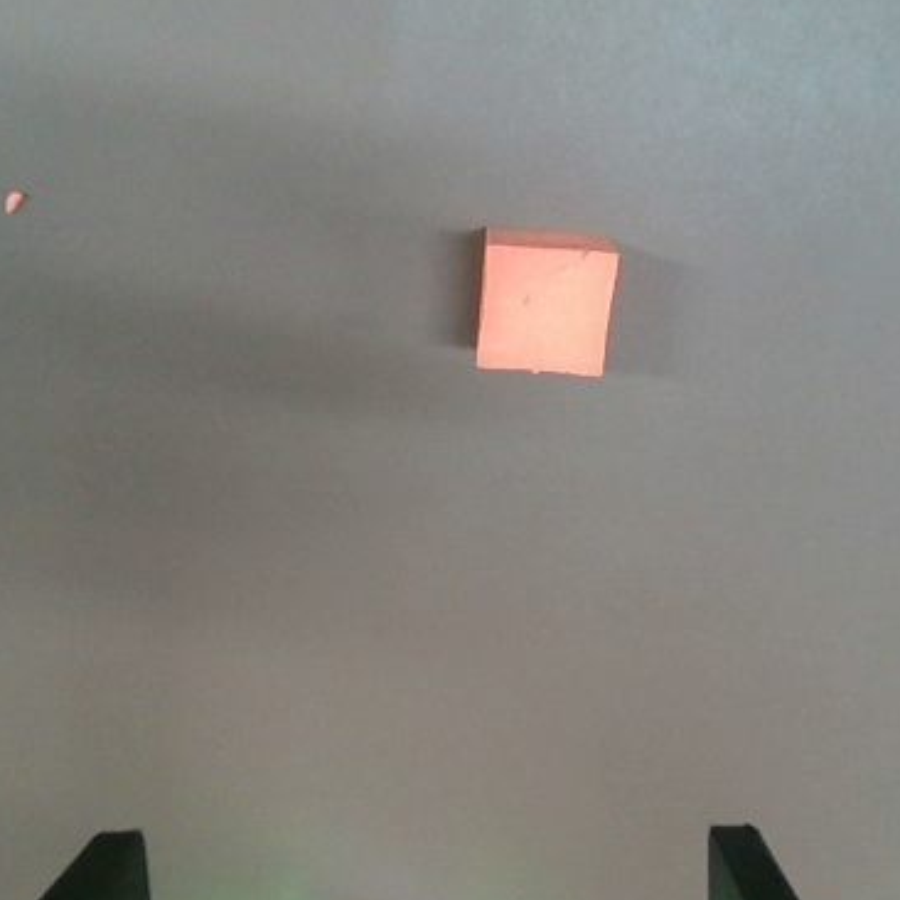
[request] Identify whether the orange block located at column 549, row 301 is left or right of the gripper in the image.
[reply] right
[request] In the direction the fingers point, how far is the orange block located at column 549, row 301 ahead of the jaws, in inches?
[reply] 12 in
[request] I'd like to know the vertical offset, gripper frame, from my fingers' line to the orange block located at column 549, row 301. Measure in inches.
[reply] up 5 in
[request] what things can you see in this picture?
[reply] there's an orange-pink block, a tiny pinkish bit off to the left, and two dark gripper fingers over a plain grey surface.
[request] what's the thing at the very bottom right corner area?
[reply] a dark gripper finger
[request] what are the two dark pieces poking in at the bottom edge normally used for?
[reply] they're normally used for gripping and picking things up.
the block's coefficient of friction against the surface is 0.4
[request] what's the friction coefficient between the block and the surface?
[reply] it's 0.4.
